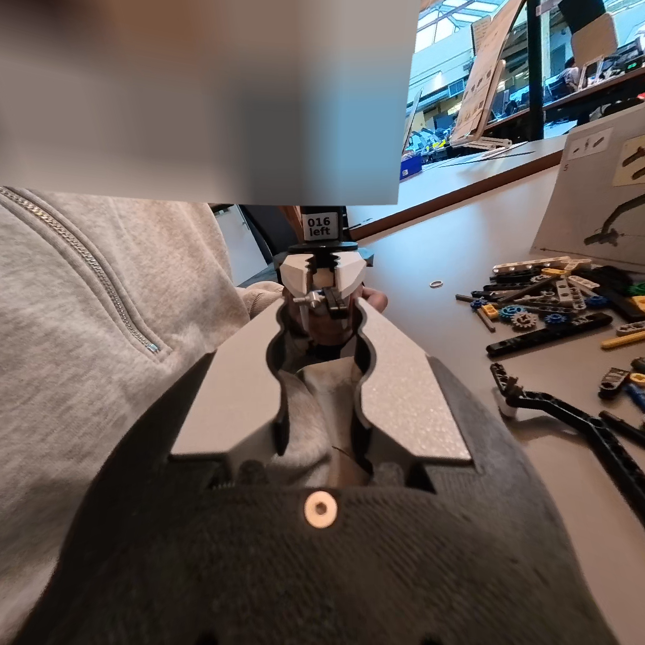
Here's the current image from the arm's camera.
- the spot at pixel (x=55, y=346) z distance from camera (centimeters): 12.7
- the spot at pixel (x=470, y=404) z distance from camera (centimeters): 7.5
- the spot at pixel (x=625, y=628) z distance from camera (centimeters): 9.2
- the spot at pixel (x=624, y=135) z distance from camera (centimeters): 23.8
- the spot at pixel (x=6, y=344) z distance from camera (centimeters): 11.3
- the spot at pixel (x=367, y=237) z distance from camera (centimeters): 82.3
